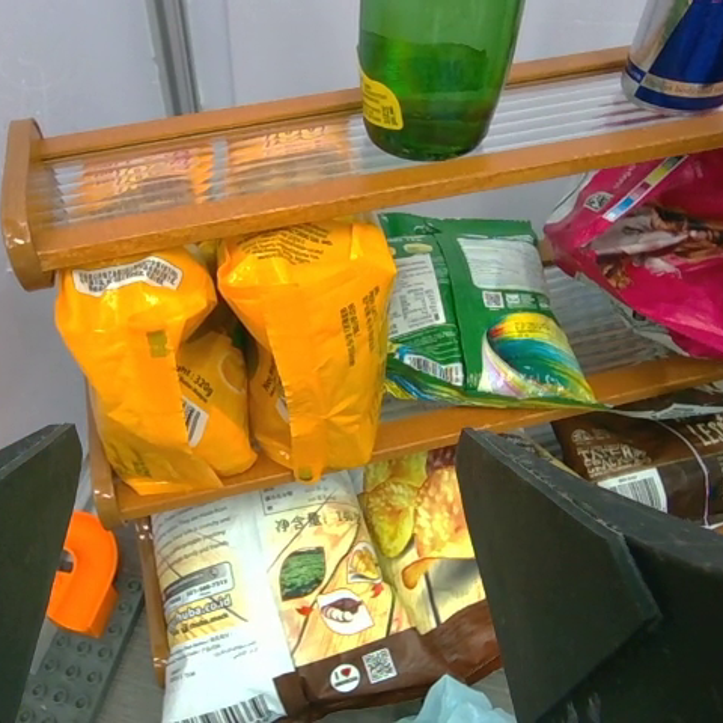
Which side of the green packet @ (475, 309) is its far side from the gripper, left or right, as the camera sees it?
right
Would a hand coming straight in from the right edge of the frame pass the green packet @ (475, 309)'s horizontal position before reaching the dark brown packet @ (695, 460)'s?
no
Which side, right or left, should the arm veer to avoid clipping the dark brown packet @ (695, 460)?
left
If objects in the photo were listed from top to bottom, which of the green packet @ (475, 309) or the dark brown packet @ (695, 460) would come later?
the dark brown packet
